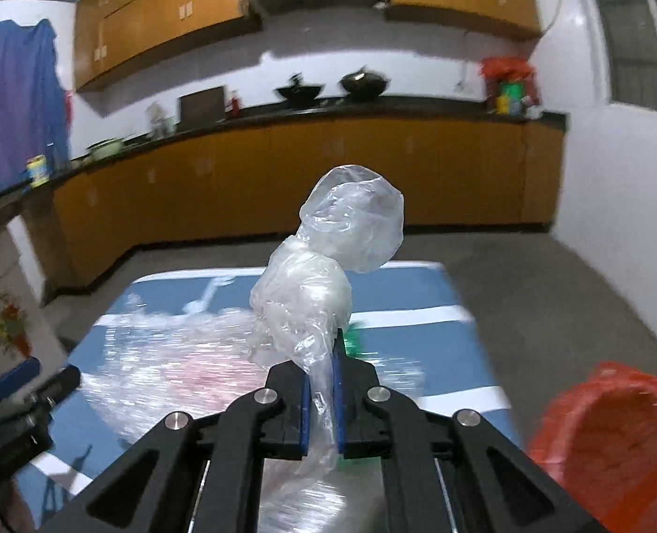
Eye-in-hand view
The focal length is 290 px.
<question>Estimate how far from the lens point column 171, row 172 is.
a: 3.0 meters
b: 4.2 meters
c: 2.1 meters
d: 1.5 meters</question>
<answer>d</answer>
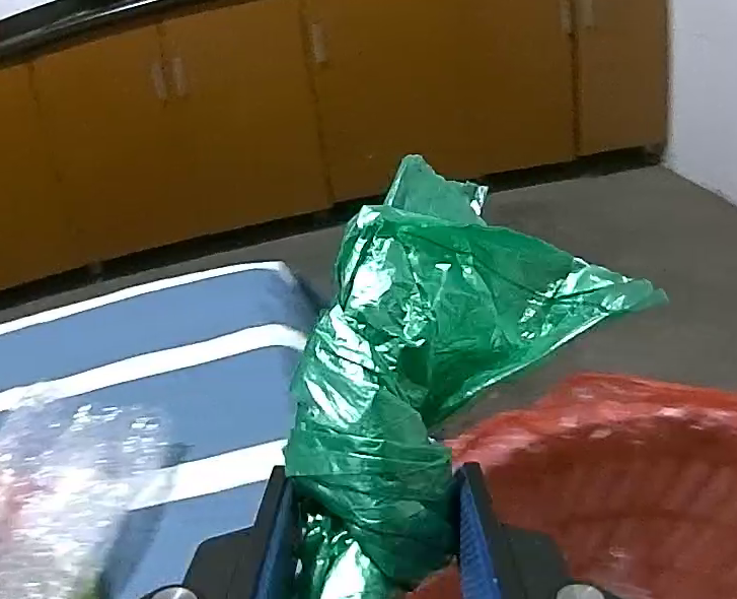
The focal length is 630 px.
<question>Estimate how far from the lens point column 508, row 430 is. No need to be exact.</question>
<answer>0.3 meters</answer>
